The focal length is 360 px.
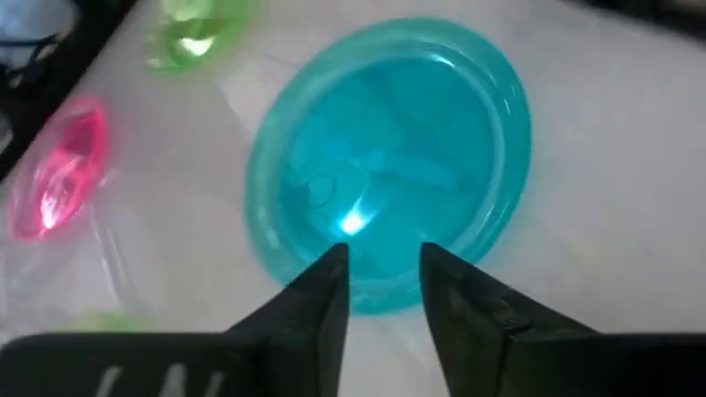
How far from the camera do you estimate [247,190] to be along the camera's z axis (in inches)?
9.31

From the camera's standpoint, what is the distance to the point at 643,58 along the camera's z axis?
148mm

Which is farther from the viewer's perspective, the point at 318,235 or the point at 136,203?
the point at 136,203

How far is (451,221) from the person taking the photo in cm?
16.6

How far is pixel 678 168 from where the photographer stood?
13.2cm

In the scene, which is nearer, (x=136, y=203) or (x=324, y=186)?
(x=324, y=186)

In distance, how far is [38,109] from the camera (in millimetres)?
428

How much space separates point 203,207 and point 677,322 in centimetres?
26.0

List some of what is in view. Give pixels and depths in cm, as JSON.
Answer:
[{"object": "blue plate", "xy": [388, 164], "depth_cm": 18.9}]

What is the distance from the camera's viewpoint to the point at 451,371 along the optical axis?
0.272 feet

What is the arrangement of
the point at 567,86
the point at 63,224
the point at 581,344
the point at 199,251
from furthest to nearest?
1. the point at 63,224
2. the point at 199,251
3. the point at 567,86
4. the point at 581,344

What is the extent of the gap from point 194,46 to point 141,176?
0.126 m

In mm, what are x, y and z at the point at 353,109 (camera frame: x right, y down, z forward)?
(-1, -54, 209)

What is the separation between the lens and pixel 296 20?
265 millimetres

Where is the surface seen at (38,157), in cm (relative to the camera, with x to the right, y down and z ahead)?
(-37.9, -5.3, 42.1)

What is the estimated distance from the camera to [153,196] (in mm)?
288

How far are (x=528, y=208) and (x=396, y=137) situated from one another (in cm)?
7.6

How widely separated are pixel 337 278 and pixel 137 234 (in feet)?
0.875
